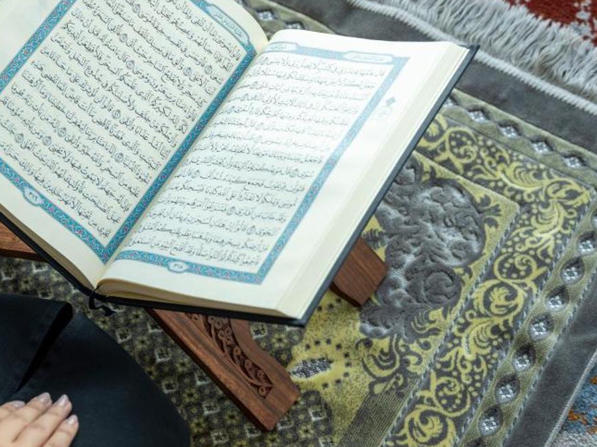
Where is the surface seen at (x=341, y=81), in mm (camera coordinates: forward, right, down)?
(1076, 41, -140)

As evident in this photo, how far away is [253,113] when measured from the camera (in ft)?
3.56

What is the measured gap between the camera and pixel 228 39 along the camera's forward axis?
1144mm

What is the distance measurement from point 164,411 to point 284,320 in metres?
0.21

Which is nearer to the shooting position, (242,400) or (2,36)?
(2,36)

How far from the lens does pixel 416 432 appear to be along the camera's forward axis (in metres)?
1.38

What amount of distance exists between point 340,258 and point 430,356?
0.48 meters

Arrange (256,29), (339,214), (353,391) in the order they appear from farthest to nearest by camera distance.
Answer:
1. (353,391)
2. (256,29)
3. (339,214)

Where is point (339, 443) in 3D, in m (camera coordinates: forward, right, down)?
(1.37, 0.05, 0.27)

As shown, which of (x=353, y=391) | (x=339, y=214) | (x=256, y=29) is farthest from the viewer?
(x=353, y=391)

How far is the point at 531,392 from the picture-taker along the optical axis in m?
1.40

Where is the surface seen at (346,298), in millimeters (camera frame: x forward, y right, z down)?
(1417, 60, 97)

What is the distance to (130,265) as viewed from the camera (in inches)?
39.6

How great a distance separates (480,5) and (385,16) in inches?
5.3

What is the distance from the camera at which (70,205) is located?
104 centimetres

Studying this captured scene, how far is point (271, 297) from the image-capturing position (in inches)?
37.2

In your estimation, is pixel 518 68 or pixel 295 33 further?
pixel 518 68

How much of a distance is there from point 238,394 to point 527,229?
0.45 meters

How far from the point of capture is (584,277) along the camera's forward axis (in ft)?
4.77

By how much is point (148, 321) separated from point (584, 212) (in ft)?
1.95

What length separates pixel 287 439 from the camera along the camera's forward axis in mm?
1362

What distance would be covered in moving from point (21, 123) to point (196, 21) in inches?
8.7

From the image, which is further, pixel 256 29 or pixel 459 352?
pixel 459 352
